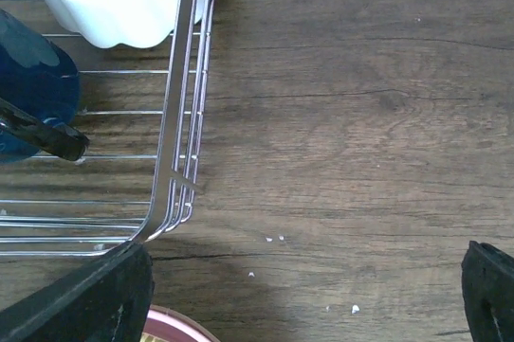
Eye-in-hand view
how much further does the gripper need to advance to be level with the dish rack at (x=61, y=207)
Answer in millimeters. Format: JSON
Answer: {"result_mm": 139}
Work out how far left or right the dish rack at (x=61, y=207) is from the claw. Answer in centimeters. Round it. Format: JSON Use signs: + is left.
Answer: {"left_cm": 17}
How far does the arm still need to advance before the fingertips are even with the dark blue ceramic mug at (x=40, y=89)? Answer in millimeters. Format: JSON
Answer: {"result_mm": 132}
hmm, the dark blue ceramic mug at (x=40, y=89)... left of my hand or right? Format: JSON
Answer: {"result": "left"}
